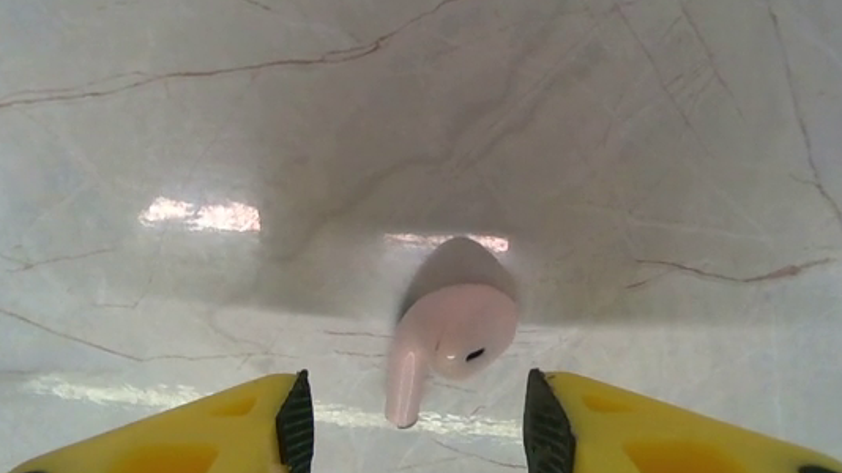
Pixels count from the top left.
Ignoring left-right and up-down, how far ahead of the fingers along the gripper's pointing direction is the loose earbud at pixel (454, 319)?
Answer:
0.5 in
